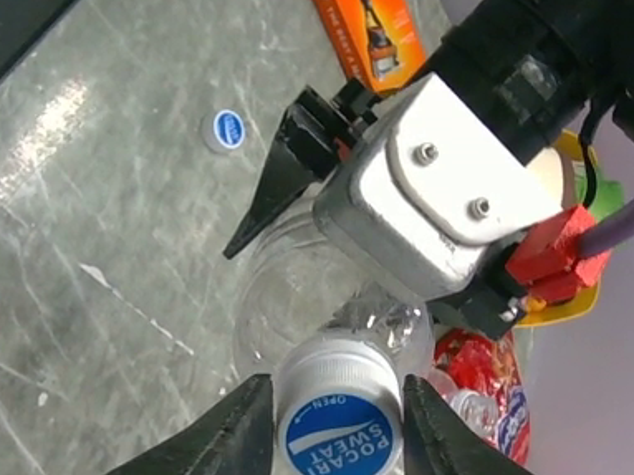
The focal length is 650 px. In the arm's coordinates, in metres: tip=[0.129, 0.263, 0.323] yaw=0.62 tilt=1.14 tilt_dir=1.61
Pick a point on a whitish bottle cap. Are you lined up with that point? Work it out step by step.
Whitish bottle cap: pixel (336, 386)
Going straight down, the gripper lands at: (334, 389)
Gap right in the picture ≈ -0.003 m
Gap up in the picture ≈ 0.002 m
Picture right, in the arm's axes = (cos(yaw), sin(yaw)) = (cos(0.62), sin(0.62)) = (0.814, 0.581)
Picture up, in the arm's axes = (-sin(yaw), cos(yaw)) = (-0.581, 0.814)
Move = gap right * picture right + gap up * picture up = -0.003 * (0.814, 0.581) + 0.002 * (-0.581, 0.814) = (-0.004, 0.000) m
Goal = tip + move = (0.129, 0.263) + (-0.004, 0.000) = (0.125, 0.263) m
Length of the move = sqrt((-0.004)^2 + 0.000^2) = 0.004 m
Lined up (within 0.02 m)? 0.004 < 0.02, so yes
